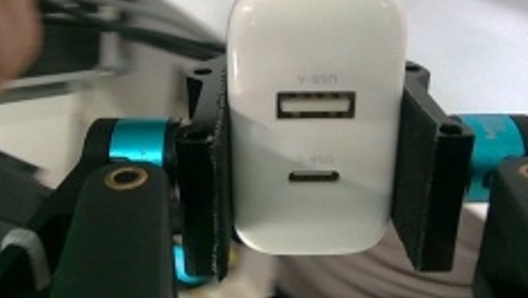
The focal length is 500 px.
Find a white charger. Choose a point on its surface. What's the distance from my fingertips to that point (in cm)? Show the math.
Where the fingertips would meet: at (293, 126), depth: about 11.2 cm
White charger: at (317, 26), depth: about 8.7 cm
Ahead = object depth - fingertip depth = 8.7 - 11.2 = -2.5 cm
Right of the fingertips: about 0.2 cm
Down from the fingertips: about -1.9 cm
Total distance = sqrt(ahead^2 + right^2 + down^2) = sqrt((-2.5)^2 + 0.2^2 + (-1.9)^2) = 3.1 cm
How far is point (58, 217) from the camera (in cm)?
7.4
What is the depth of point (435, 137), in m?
0.08
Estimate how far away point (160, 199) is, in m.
0.07
